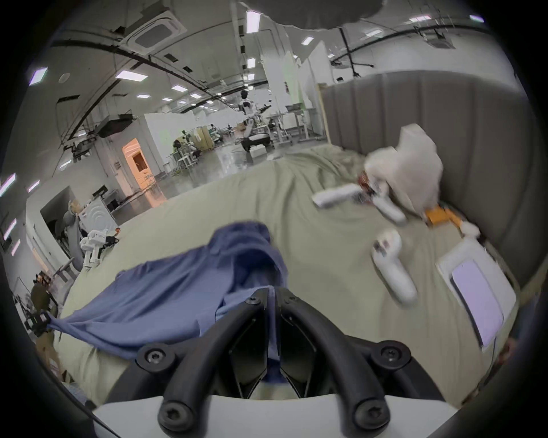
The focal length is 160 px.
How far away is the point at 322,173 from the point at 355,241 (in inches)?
13.28

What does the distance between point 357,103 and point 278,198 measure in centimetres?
49.9

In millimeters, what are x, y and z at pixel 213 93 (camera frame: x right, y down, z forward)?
(-2738, -5693, 5545)

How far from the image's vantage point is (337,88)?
1.792 feet

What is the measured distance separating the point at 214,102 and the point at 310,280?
8.201 m

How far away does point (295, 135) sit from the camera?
416.9 cm

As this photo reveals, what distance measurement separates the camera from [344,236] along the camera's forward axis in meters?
0.313

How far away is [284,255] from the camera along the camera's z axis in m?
0.319

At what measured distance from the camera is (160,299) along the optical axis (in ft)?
0.909

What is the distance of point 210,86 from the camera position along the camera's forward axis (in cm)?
535.4

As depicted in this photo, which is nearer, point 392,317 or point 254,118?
point 392,317

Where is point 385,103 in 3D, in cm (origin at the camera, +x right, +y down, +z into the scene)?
(35.2, -36.5, 34.5)

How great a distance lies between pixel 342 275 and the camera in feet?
0.809

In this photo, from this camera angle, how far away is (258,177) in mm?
710

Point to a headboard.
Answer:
(445, 119)

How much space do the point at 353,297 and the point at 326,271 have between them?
6.6cm

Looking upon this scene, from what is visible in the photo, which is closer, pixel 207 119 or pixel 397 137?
pixel 397 137

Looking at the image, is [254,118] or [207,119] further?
[207,119]
